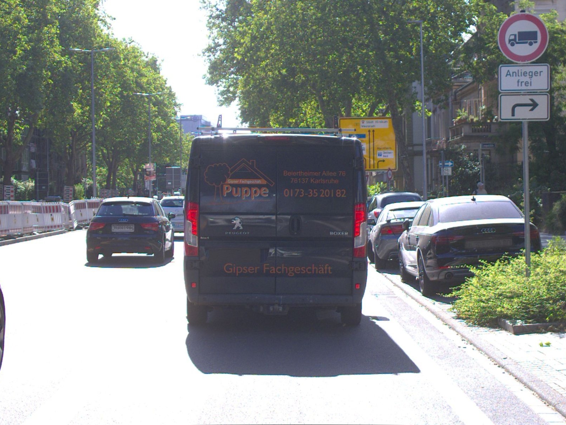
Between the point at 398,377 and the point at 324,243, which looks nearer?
the point at 398,377

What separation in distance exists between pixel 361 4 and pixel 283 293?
38.7 meters

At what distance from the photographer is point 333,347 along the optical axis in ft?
40.5

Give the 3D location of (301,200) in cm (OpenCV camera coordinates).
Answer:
(19, -12, 1285)

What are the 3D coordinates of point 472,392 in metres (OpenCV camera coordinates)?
(1.49, 1.40, 9.51)

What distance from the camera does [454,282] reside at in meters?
17.9

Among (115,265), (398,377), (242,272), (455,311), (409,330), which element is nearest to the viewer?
(398,377)

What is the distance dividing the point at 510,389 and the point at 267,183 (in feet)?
13.7

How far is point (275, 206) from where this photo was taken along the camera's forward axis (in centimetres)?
1283

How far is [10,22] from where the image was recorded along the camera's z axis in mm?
68315

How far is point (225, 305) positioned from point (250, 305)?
264mm

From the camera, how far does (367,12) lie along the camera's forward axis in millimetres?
50247

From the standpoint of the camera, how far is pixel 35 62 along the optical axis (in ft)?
239

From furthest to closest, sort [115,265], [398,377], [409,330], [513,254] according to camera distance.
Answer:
1. [115,265]
2. [513,254]
3. [409,330]
4. [398,377]

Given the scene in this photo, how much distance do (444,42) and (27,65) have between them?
27622 mm

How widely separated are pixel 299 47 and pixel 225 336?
38.2 m

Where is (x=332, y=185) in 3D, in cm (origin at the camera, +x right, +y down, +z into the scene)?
(53, -28, 1286)

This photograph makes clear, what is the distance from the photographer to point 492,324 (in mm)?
13662

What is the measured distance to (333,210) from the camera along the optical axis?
12831 mm

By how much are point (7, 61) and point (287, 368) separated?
6269 centimetres

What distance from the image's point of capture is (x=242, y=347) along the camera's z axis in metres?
12.1
